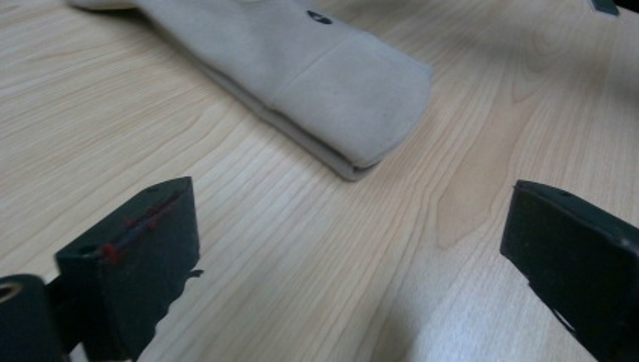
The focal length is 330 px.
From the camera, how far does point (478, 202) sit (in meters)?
0.154

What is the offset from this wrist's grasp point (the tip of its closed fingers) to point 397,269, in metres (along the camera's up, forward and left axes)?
(-0.027, 0.016, -0.021)

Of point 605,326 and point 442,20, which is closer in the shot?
point 605,326

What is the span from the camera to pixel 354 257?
0.130 m

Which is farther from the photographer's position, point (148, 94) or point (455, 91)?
point (455, 91)

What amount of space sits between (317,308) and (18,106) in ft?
0.554

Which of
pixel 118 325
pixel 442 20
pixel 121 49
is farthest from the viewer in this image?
pixel 442 20

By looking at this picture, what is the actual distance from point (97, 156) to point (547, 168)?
0.731ft

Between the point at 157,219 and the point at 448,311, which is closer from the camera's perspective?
the point at 157,219

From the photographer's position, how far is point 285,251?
128 millimetres

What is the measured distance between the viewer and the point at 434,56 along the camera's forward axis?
0.229m

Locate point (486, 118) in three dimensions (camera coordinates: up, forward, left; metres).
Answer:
(0.037, 0.194, -0.099)

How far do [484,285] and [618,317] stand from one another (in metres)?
0.070

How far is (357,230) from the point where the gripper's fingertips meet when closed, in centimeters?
2.8

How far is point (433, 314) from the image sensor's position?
0.393 ft

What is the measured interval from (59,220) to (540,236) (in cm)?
15.9

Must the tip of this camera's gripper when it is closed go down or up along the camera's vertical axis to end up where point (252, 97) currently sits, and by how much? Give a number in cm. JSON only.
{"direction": "up", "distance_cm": 5.2}

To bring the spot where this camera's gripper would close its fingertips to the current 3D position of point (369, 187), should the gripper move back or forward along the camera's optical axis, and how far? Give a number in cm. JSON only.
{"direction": "forward", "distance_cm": 3.8}

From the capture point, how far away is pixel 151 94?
17.2 centimetres

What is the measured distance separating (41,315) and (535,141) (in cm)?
22.0

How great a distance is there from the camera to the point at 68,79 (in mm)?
171

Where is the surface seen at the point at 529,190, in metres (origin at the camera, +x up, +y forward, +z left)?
(-0.002, 0.080, -0.052)

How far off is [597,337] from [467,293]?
0.062m

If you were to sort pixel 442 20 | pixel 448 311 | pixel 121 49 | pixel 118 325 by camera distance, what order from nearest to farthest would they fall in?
pixel 118 325, pixel 448 311, pixel 121 49, pixel 442 20

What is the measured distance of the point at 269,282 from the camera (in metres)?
0.120

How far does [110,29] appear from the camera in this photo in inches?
7.94

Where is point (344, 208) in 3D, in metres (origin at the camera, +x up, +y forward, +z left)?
(-0.012, 0.143, -0.011)
